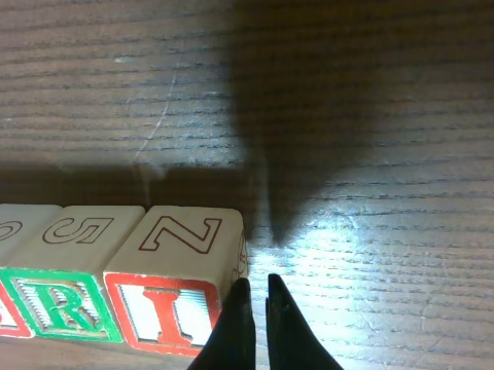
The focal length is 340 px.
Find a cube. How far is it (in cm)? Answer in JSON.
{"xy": [176, 266], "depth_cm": 8.0}
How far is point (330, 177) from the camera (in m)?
0.091
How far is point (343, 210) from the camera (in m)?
0.095
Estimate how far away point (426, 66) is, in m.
0.074
